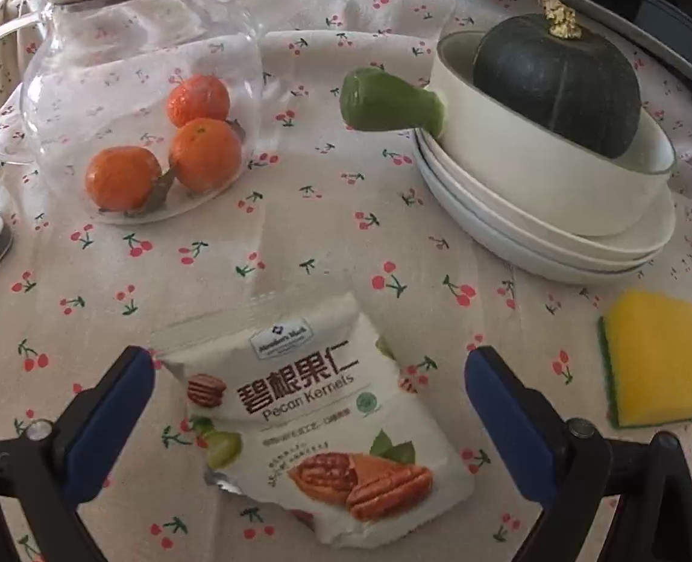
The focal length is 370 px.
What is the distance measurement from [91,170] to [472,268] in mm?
192

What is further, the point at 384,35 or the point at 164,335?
the point at 384,35

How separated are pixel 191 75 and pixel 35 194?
0.123 m

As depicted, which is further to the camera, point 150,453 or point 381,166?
point 381,166

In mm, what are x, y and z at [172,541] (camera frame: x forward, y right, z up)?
(92, -54, -90)

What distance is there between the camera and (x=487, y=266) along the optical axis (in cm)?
17.6

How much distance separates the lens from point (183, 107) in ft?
0.595

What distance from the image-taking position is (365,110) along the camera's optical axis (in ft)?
0.489

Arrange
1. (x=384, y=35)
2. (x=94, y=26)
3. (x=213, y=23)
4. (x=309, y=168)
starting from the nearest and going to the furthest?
(x=94, y=26) → (x=213, y=23) → (x=309, y=168) → (x=384, y=35)

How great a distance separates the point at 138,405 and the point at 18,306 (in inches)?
3.93

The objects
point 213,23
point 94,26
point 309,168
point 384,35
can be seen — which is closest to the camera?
point 94,26

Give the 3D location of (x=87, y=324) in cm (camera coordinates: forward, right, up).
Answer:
(12.8, -10.7, -2.1)

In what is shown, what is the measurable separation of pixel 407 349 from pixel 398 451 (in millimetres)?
45

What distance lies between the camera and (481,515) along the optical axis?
0.365 ft

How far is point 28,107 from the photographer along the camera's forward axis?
0.117m

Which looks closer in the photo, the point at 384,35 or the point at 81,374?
the point at 81,374

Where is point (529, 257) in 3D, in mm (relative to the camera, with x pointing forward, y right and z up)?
(158, 86, 9)

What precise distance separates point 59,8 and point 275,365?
170 millimetres

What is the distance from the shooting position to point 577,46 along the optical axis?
12.6cm

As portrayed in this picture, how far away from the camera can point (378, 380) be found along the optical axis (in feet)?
0.408

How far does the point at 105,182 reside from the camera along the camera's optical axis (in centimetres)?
14.2

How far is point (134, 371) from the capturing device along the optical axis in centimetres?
9.1

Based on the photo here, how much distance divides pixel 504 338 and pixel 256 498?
4.71 inches
